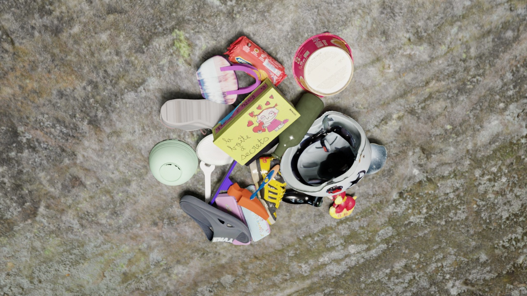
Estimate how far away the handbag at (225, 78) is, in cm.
101.2
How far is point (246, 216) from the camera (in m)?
1.251
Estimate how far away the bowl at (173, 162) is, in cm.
115.3
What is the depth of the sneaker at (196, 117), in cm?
109.3
